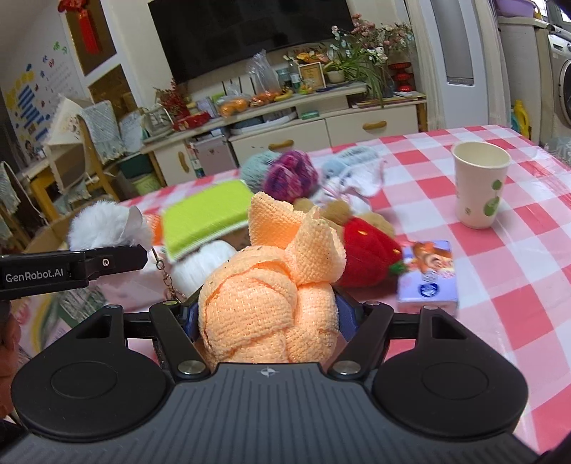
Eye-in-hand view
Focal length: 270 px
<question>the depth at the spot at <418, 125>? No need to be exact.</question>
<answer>1.2 m.</answer>
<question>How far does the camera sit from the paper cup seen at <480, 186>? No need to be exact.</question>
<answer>About 0.2 m from the camera.</answer>
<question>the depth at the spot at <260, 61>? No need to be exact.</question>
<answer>1.3 m or so.</answer>
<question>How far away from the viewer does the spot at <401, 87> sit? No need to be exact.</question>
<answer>1.3 m from the camera.</answer>
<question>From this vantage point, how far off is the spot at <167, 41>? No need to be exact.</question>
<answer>Looks like 1.3 m.</answer>
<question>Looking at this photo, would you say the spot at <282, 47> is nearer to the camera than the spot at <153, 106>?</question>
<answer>yes</answer>
